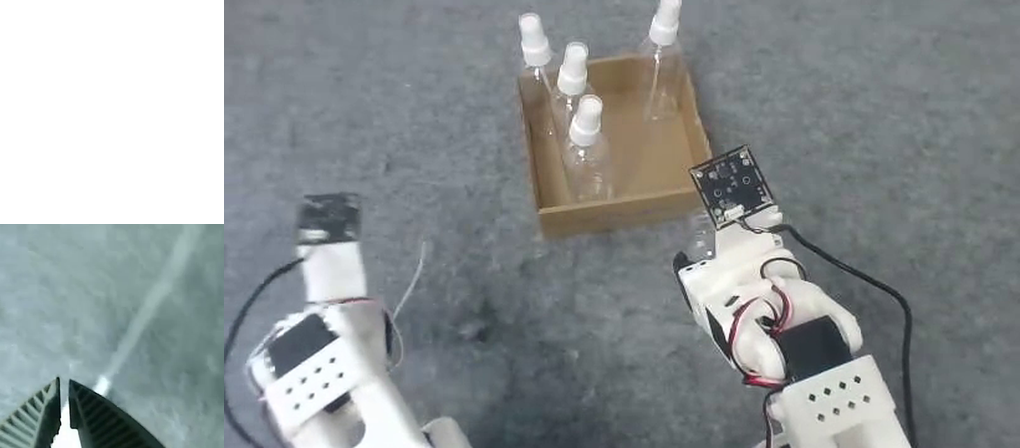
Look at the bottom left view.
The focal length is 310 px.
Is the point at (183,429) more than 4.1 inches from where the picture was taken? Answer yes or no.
yes
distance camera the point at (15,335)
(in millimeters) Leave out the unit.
159
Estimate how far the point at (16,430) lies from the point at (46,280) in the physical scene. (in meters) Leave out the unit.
0.082
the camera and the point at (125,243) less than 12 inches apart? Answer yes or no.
yes
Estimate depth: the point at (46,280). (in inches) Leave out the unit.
6.1
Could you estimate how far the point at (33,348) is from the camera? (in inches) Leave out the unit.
6.2
